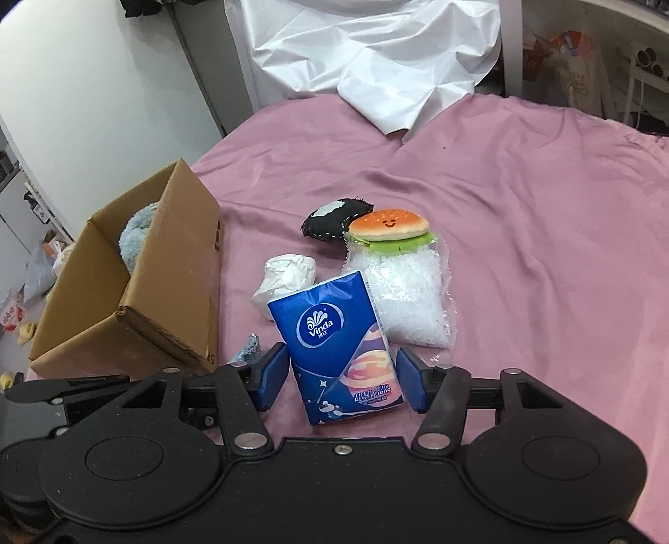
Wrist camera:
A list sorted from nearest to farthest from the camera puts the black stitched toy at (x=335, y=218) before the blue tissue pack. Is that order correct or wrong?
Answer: Wrong.
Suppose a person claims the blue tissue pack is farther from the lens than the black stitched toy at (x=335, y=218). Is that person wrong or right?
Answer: Wrong.
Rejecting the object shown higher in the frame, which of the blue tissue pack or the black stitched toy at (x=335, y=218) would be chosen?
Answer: The blue tissue pack.
